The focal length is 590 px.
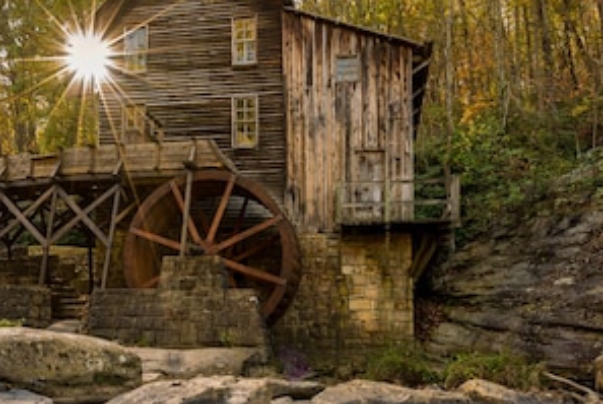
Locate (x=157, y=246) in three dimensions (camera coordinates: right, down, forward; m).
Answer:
(-3.85, 1.20, 15.19)

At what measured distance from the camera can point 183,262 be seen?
466 inches

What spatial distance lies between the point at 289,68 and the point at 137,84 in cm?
443

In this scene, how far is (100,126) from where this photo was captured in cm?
1693

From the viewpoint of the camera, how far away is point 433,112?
2438 centimetres

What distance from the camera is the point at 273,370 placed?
11.0 metres

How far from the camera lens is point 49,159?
14802 mm

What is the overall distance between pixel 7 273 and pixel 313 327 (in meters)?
9.85

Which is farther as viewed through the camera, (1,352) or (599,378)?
(599,378)

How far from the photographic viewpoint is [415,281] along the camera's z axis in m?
14.4

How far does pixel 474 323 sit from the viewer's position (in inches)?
524

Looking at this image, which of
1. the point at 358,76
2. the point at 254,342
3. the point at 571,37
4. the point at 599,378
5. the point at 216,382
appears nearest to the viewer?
the point at 216,382

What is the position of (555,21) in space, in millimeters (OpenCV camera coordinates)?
(8472, -6016, 22005)

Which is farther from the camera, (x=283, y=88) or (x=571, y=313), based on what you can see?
(x=283, y=88)

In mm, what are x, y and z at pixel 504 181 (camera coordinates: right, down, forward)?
(5071, -435, 15876)

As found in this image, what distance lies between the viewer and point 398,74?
15957mm

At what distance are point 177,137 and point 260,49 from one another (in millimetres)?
3317

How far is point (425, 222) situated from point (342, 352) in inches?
137

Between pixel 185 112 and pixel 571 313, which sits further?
pixel 185 112

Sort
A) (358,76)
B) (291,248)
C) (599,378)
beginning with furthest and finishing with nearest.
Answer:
(358,76) → (291,248) → (599,378)

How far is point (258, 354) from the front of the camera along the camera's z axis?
10930 millimetres

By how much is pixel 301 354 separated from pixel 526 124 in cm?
980

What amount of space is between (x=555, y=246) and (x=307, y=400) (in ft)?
24.6
